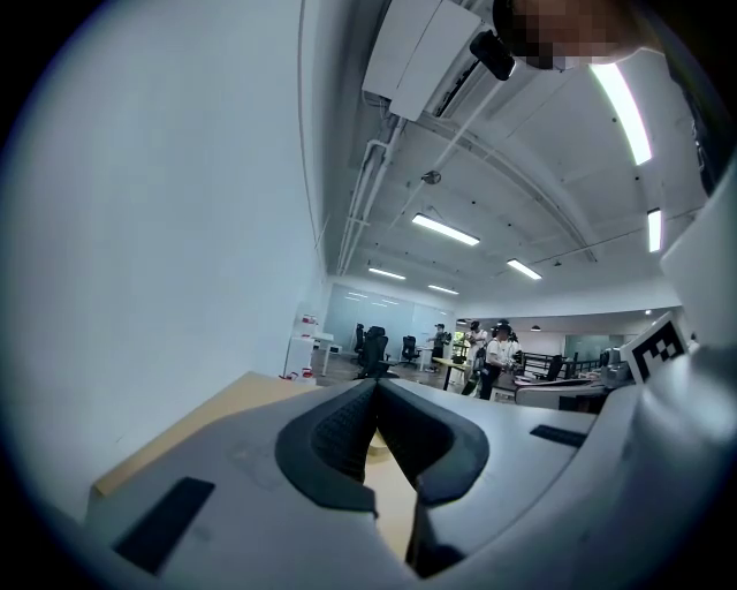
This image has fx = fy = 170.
the spot at pixel (407,174) camera distance - 2.28 metres
the spot at pixel (251,209) camera distance - 0.57 metres
the spot at pixel (403,335) camera distance - 4.66 metres
the spot at pixel (286,350) camera distance - 1.87 metres
